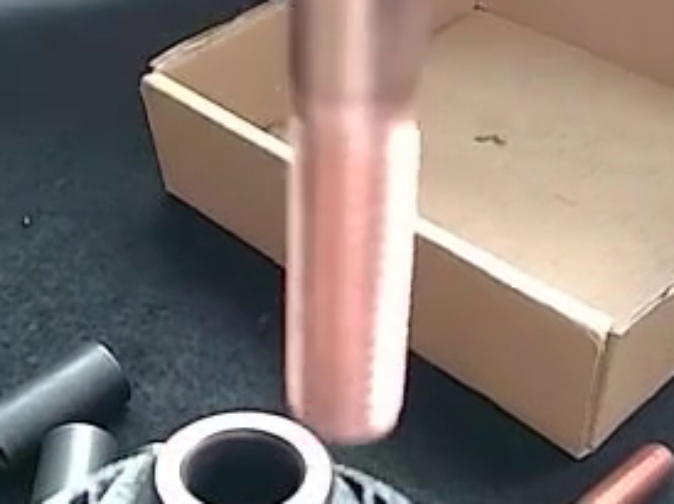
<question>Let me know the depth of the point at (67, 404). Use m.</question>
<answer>Around 0.256 metres.</answer>
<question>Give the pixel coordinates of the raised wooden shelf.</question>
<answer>The camera can't see the raised wooden shelf from here.</answer>
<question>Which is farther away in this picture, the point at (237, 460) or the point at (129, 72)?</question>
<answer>That's the point at (129, 72).</answer>
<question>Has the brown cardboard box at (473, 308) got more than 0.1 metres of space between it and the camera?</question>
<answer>yes</answer>
